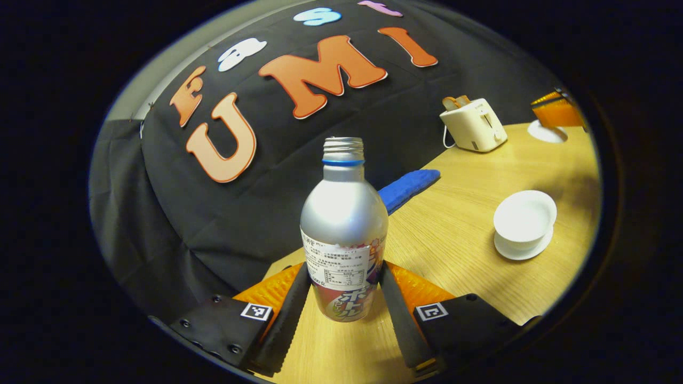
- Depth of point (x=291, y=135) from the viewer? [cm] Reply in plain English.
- Maybe 45.0 cm.
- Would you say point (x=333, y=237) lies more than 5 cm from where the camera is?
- yes
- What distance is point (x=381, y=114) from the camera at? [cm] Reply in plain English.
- About 46.3 cm.
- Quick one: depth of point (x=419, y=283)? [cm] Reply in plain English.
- It's roughly 9.5 cm from the lens.
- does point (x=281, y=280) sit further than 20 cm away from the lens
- no
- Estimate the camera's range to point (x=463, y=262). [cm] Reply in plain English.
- I'd say 15.7 cm.
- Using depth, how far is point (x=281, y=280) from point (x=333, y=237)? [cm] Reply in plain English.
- Close to 6.0 cm.
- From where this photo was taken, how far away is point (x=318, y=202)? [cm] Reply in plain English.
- 9.7 cm from the camera.
